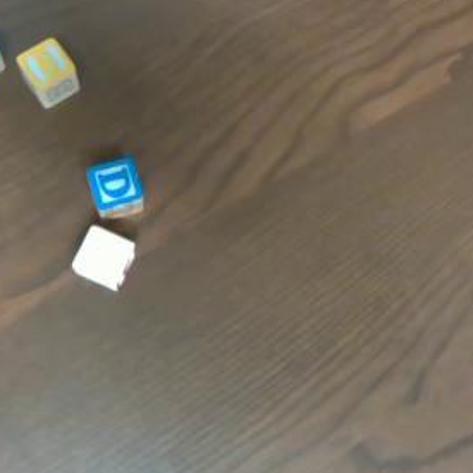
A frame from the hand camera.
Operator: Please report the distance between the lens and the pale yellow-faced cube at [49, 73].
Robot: 0.390 m
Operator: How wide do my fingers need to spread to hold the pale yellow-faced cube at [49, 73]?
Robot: 0.034 m
